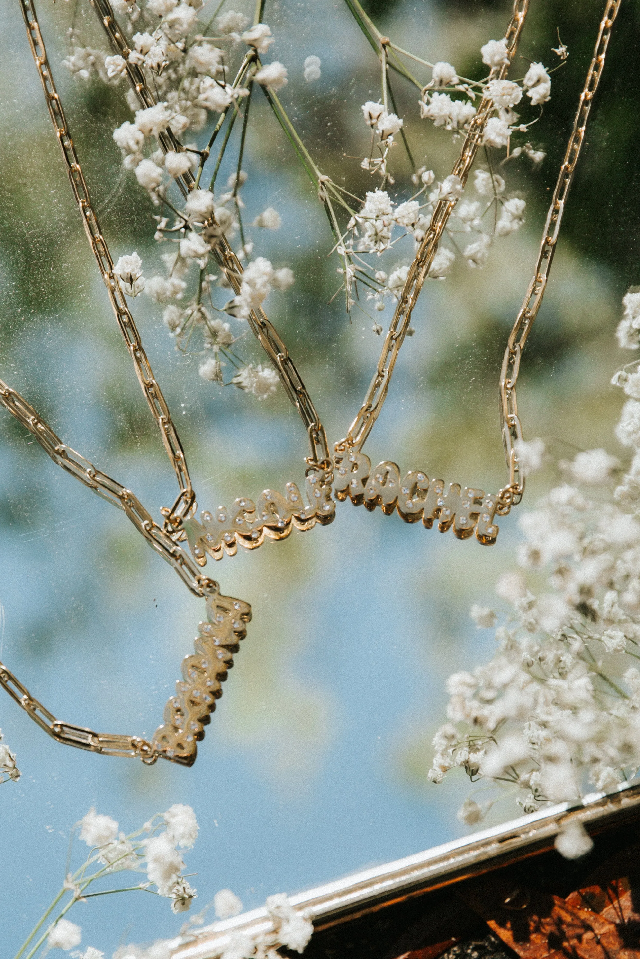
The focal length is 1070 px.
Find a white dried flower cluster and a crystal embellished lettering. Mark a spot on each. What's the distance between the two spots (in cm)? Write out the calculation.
White dried flower cluster: pixel (156, 173), depth ≈ 21.7 cm
Crystal embellished lettering: pixel (202, 680), depth ≈ 22.0 cm
Gap across the image ≈ 10.4 cm
Depth gap = 22.0 - 21.7 = 0.3 cm
Distance = √(gap across the image² + depth gap²) = √(10.4² + 0.3²) = 10.4 cm
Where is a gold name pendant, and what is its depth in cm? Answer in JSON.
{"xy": [415, 497], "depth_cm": 22.9}
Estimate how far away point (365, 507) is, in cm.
23.2
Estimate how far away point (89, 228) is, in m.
0.226
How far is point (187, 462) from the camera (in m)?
0.230
